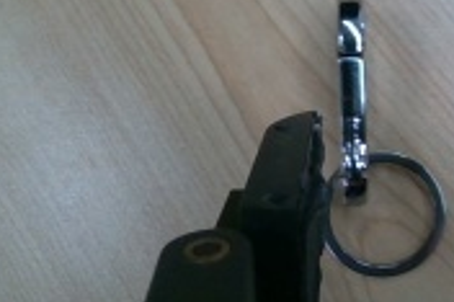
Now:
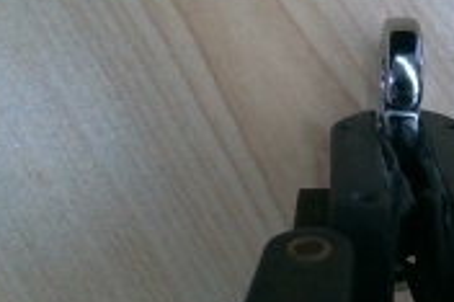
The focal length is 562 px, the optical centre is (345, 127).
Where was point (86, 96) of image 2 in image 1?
[125, 99]
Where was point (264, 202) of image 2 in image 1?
hidden
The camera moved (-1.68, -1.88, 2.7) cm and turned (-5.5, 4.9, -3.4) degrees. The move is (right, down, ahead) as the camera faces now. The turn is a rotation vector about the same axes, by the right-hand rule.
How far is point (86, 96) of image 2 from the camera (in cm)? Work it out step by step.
Same point in image 1: (125, 99)
Lens distortion: small
With the camera's turn undone = (125, 99) rotated by (5.5, -4.9, 3.4) degrees = (69, 27)
Shift in y = 27 − 96 = -69 px
Pixels from centre = 27 − 127 = -100 px
Depth = (focal length × move down − pixels from centre × move ahead) / shift = (562 × (-1.88) − (-100) × 2.7) / (-69) = (-1056.56 − (-270)) / (-69) = -786.56 / (-69) = 11.4 cm
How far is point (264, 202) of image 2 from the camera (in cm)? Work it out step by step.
Same point in image 1: hidden, so can't triangulate
Depth ≈ 11.2 cm
